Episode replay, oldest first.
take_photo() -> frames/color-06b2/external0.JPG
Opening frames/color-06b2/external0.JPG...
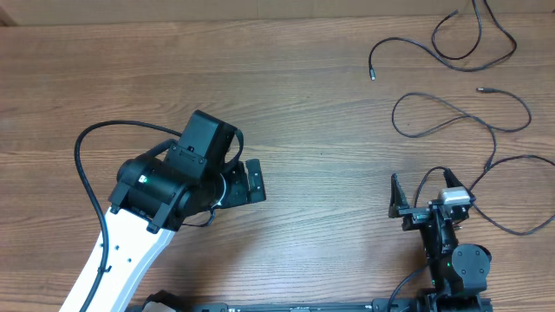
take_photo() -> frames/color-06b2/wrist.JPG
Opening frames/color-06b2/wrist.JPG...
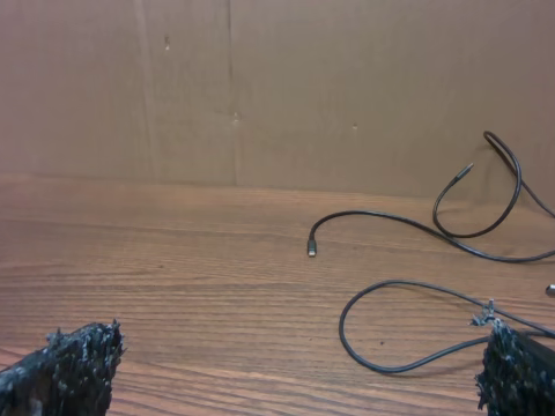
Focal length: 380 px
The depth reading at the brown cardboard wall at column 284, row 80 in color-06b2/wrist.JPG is 57 cm.
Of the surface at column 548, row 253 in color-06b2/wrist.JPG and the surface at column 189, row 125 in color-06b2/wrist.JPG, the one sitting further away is the surface at column 189, row 125 in color-06b2/wrist.JPG.
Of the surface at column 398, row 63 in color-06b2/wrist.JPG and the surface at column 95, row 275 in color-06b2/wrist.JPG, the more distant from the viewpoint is the surface at column 398, row 63 in color-06b2/wrist.JPG.
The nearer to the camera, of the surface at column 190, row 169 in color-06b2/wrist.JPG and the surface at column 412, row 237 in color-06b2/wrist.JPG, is the surface at column 412, row 237 in color-06b2/wrist.JPG.
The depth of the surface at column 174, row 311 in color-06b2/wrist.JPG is 37 cm.
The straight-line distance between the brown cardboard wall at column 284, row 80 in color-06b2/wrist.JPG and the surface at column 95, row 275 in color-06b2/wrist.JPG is 37 cm.
